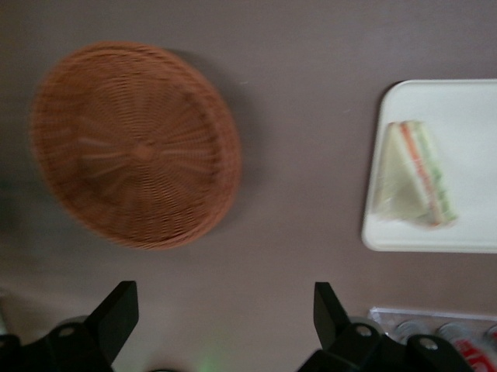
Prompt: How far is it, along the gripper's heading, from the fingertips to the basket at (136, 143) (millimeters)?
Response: About 304mm.

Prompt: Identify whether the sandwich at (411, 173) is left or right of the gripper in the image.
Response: Right.

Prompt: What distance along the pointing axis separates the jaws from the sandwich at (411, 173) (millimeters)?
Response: About 292mm.

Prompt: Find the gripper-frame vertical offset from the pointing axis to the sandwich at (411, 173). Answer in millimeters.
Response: Up by 28mm.

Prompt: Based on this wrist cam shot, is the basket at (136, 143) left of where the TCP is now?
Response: Yes.

